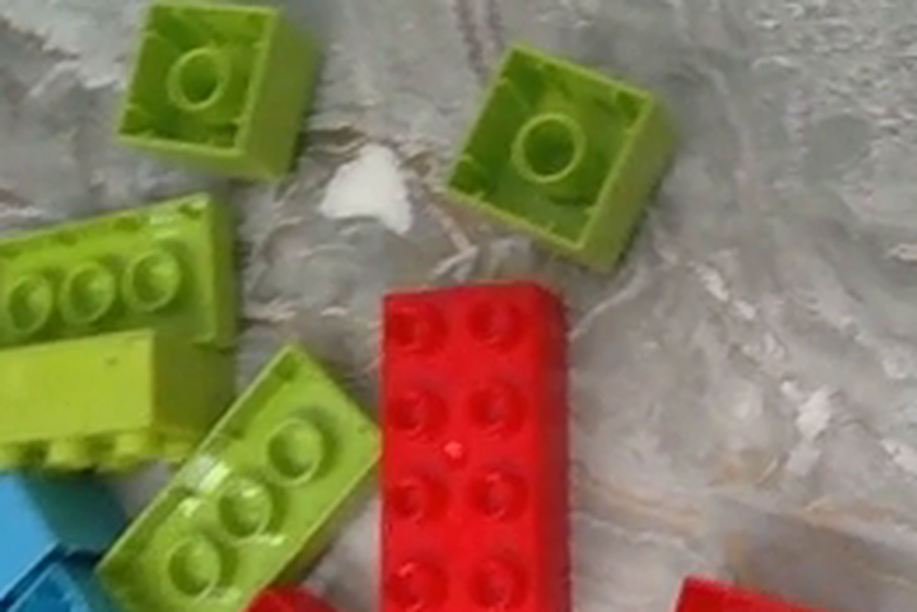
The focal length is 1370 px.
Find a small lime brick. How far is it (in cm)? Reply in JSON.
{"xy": [222, 71], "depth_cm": 28.7}
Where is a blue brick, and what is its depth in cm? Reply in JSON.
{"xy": [29, 519], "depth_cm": 26.5}
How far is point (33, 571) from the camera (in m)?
0.266
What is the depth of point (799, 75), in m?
0.263
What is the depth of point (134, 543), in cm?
27.9
